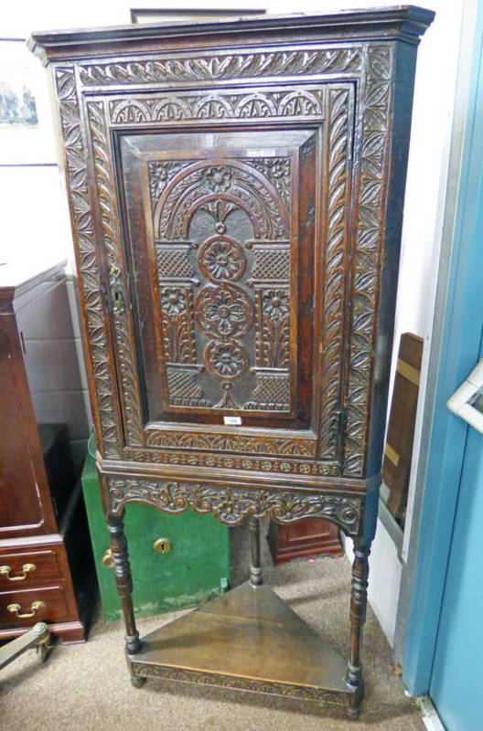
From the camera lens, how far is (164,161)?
40.8 inches

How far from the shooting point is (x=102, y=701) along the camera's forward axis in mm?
1514

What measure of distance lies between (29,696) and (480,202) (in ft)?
6.15

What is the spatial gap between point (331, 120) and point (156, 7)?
1158mm

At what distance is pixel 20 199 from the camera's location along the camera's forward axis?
1850 mm

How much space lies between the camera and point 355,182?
97 centimetres

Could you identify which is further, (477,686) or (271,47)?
(477,686)

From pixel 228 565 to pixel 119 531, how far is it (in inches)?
23.6

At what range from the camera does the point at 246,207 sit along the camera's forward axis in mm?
1031

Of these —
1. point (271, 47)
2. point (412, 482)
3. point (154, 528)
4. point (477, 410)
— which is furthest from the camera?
point (154, 528)

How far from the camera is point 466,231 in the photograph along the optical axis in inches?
42.6

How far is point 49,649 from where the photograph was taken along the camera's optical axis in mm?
1690

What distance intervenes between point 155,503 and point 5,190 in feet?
4.33

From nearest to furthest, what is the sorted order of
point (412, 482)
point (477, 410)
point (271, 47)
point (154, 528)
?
1. point (271, 47)
2. point (477, 410)
3. point (412, 482)
4. point (154, 528)

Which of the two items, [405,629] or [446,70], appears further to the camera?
[405,629]

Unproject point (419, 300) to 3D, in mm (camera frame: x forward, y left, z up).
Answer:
(1416, -513, 188)

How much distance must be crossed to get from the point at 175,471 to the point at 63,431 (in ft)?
2.38

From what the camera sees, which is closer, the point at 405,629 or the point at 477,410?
the point at 477,410

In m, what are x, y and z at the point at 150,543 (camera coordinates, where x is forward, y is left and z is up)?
(1.72, 0.32, -0.62)

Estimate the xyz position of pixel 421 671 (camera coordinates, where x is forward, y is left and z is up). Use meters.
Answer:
(1.45, -0.53, -0.90)

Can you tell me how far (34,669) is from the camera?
1.63 m

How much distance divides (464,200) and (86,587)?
5.86ft

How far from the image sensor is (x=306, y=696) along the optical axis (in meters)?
1.41
